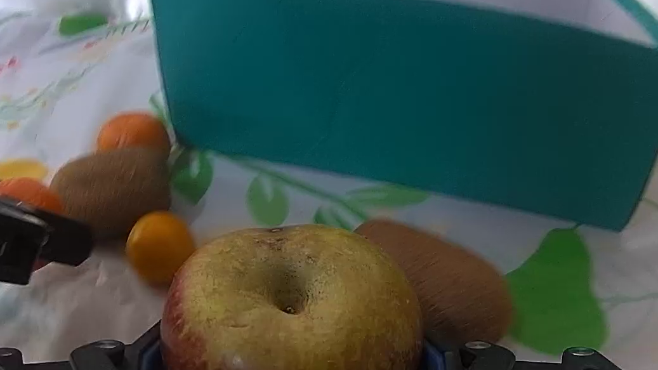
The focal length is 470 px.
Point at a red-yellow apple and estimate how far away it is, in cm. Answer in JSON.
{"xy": [292, 332], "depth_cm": 9.5}
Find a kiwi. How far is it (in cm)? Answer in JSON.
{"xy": [465, 297], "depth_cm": 16.1}
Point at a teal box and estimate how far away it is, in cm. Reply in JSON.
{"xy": [475, 72], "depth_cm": 19.6}
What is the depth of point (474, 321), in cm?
15.9
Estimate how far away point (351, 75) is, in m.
0.220
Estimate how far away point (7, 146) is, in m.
0.308
